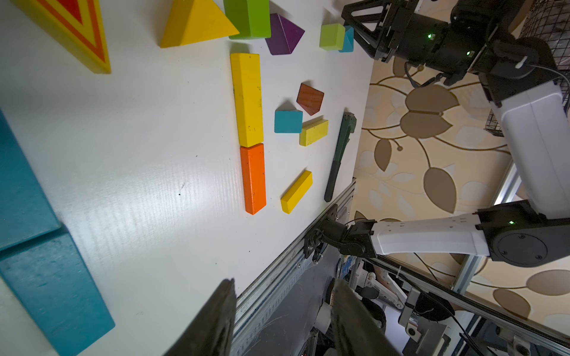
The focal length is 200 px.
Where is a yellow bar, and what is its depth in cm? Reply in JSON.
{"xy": [246, 71], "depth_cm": 20.5}
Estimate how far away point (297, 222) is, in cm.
43.3
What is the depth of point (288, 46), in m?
0.228
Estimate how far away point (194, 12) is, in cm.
13.9
